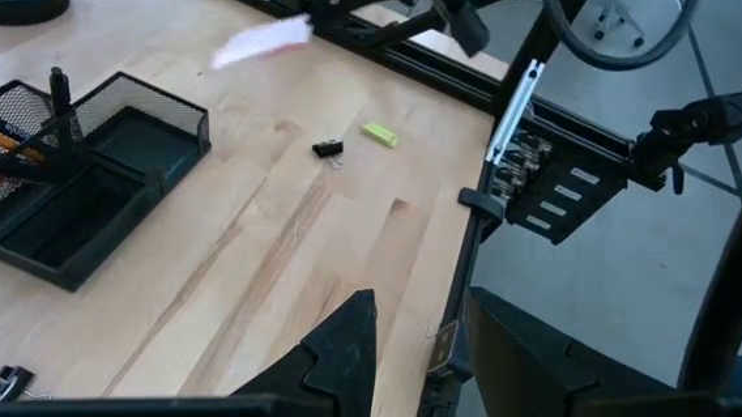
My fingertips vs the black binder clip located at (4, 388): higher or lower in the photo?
higher

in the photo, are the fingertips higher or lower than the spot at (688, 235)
lower

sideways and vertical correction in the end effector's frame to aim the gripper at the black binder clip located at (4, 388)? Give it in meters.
left 0.266 m, down 0.146 m

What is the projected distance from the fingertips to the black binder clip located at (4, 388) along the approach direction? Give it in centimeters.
13.4 cm

